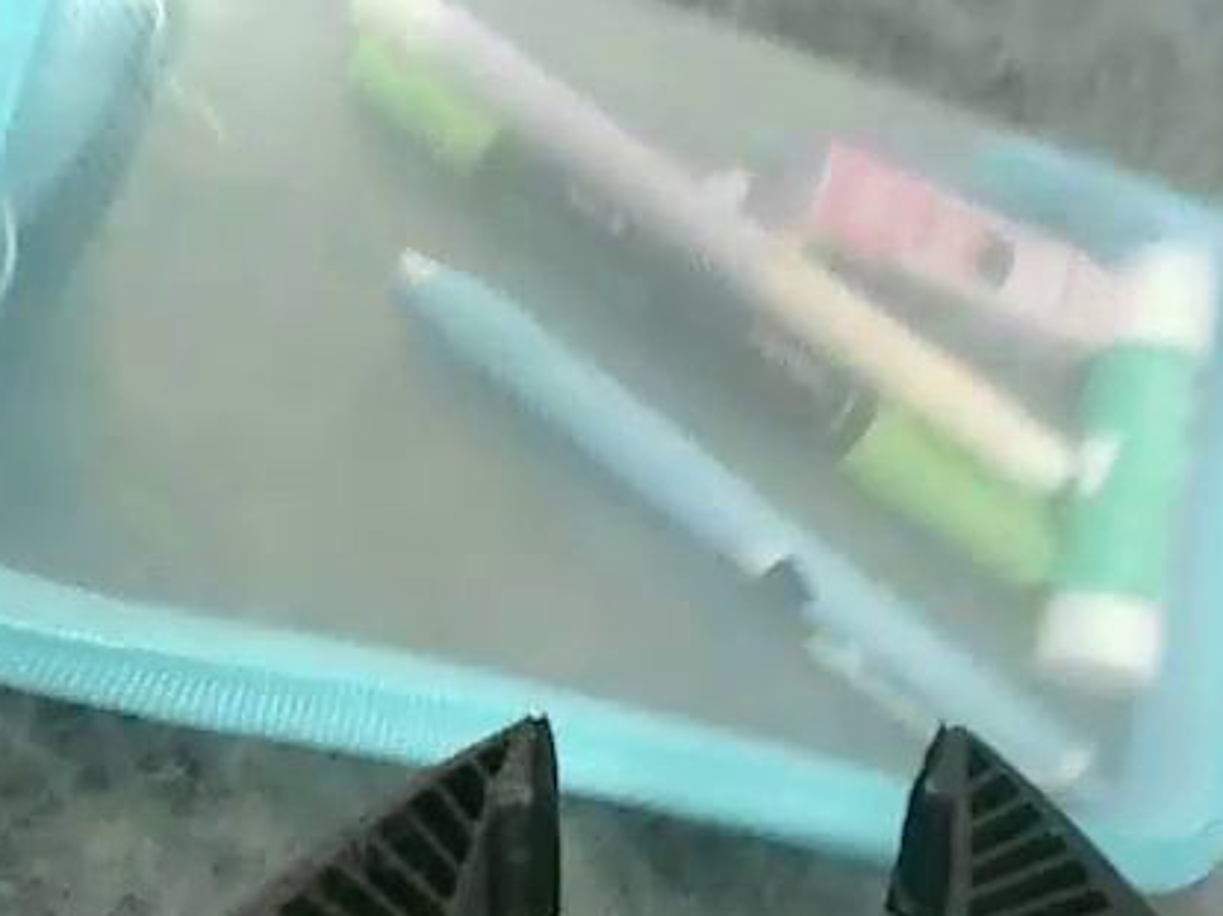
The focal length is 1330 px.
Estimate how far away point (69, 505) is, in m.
0.192
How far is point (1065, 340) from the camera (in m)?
0.247
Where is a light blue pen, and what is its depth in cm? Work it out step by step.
Location: (867, 640)
Edge pixels: (401, 277), (1063, 785)
Span in pixels = √((1063 - 401)² + (785 - 277)²) = 834 px
Real span ≈ 13.9 cm
Distance = focal length · real span / span in pixels = 1330 · 13.9 / 834 = 22.2 cm
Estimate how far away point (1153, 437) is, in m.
0.248
